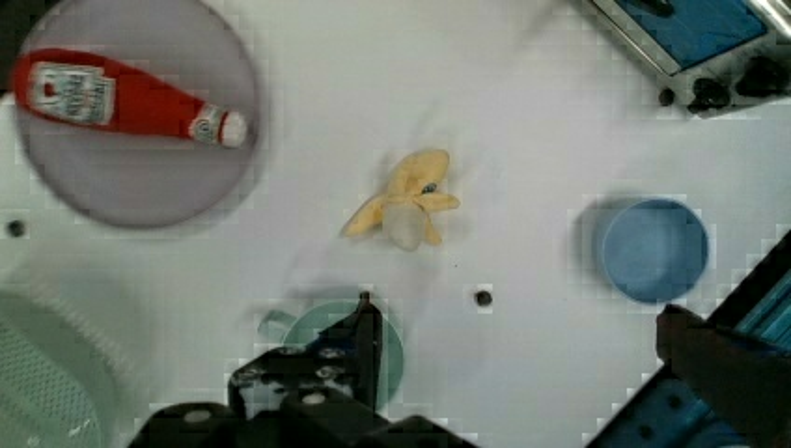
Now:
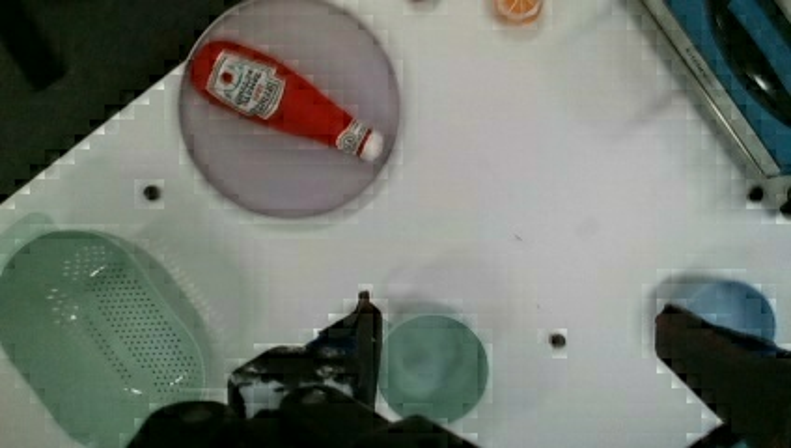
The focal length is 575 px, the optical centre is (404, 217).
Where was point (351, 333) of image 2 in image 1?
on the gripper
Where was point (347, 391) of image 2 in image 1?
on the gripper
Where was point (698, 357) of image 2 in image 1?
on the gripper
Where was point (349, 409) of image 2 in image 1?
on the gripper
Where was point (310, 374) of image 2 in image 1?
on the gripper
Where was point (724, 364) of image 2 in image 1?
on the gripper
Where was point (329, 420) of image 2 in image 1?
on the gripper
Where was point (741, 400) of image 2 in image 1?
on the gripper
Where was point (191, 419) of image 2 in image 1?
on the gripper
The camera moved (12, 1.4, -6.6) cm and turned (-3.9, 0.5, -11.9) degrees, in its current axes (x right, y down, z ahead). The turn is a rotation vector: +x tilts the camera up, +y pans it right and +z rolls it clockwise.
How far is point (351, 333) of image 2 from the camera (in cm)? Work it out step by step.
Same point in image 1: it moves with the camera, so can't triangulate
Depth by eye ≈ 13.6 cm
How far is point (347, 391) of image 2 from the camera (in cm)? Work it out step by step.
Same point in image 1: it moves with the camera, so can't triangulate
Depth by eye ≈ 10.9 cm
